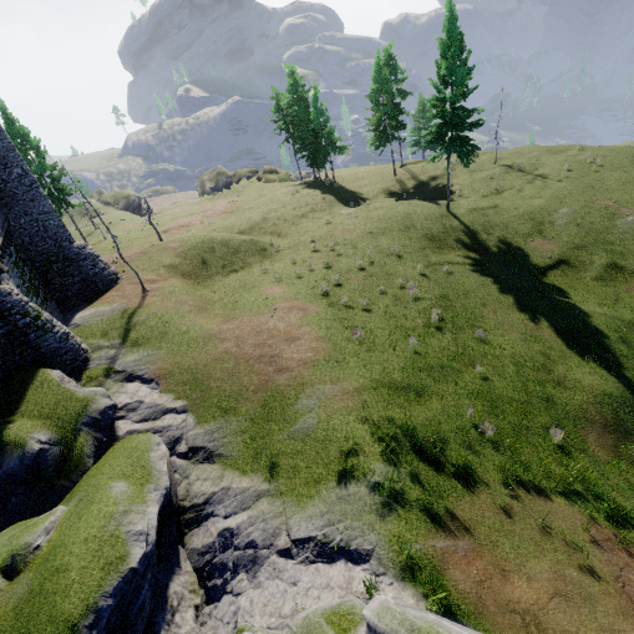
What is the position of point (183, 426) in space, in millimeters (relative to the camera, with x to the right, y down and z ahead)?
(-5944, 4968, 18253)

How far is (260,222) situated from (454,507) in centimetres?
3381

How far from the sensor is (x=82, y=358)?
22.3 metres

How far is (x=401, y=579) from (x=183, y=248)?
97.7 feet

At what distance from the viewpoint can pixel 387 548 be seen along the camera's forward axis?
10.5 m

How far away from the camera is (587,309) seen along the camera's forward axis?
945 inches

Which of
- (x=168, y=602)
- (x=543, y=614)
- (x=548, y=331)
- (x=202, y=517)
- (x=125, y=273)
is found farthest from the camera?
(x=125, y=273)

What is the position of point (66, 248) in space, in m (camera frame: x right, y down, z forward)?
(-17.19, -4.66, 29.16)

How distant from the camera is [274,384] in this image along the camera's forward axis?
59.7ft

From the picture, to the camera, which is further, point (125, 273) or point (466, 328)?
point (125, 273)

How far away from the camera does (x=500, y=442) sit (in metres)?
15.7

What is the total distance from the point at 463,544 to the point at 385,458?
3.43m

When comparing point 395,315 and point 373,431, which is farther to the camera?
point 395,315

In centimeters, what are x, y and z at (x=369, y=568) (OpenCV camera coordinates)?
(139, 666, 1020)

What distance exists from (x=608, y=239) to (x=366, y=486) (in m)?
28.7

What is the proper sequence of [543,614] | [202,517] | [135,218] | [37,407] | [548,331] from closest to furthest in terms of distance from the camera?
[543,614] → [202,517] → [37,407] → [548,331] → [135,218]

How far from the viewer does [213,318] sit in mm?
25414

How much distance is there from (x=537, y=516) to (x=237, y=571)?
10026 millimetres

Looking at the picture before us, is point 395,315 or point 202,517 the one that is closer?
point 202,517

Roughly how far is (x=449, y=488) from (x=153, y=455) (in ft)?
37.3

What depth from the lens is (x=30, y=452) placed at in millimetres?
16720

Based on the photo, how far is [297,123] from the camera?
52531 mm

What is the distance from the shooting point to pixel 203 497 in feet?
50.6
